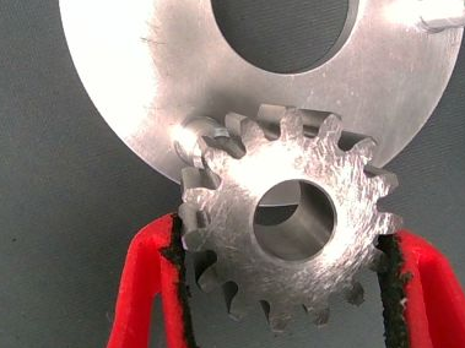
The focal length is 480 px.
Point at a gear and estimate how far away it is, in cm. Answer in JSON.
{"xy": [287, 266], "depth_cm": 8.7}
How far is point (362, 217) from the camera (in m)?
0.089
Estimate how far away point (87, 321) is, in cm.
14.6
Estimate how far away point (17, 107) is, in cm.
13.4
